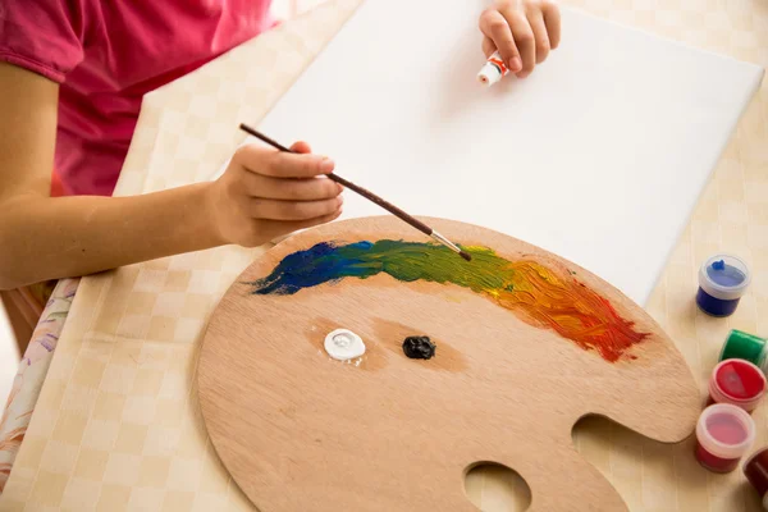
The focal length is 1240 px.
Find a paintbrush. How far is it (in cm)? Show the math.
Location: (369, 197)
Endpoints: (241, 123), (471, 256)
Span in the image = √((471 - 241)² + (256 - 123)²) = 266 px
Real span ≈ 16.3 cm
Distance from the camera = focal length · real span / span in the image = 1240 · 16.3 / 266 = 76.0 cm
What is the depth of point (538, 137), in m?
0.877
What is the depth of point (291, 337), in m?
0.761
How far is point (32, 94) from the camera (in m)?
0.820
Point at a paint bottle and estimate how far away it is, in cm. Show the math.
Location: (723, 437)
Endpoints: (712, 471), (734, 406)
Span in the image = √((734 - 712)² + (471 - 406)²) = 69 px
Real span ≈ 3.9 cm
Distance from the camera = focal length · real span / span in the image = 1240 · 3.9 / 69 = 70.1 cm
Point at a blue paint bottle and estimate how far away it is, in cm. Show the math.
Location: (722, 284)
Endpoints: (711, 315), (732, 256)
Span in the image = √((732 - 711)² + (315 - 256)²) = 63 px
Real span ≈ 3.9 cm
Distance from the camera = focal length · real span / span in the image = 1240 · 3.9 / 63 = 76.8 cm
